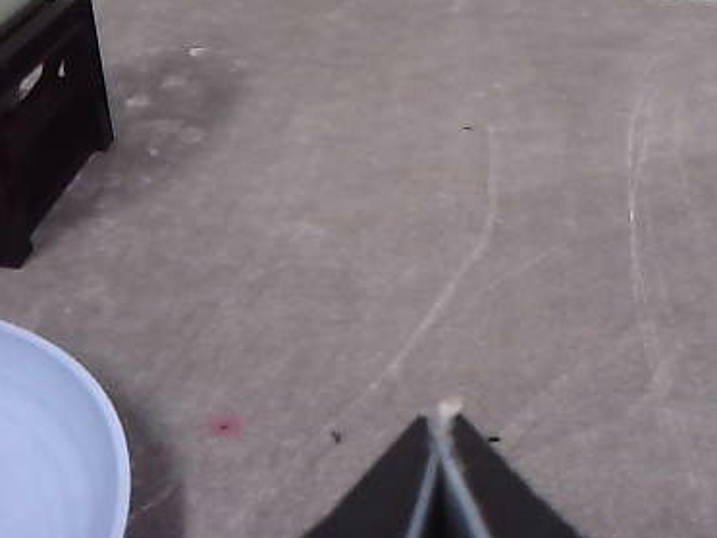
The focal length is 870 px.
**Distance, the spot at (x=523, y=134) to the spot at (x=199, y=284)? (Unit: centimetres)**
21.7 cm or so.

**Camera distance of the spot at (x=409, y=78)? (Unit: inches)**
Roughly 21.5 in.

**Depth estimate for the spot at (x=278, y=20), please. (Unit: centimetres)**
About 62.0 cm from the camera.

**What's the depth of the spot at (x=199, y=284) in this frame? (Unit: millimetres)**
Roughly 359 mm from the viewpoint.

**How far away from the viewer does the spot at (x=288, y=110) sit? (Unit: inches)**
Somewhere near 19.6 in.

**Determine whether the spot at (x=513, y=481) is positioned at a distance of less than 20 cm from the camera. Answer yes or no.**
Yes.

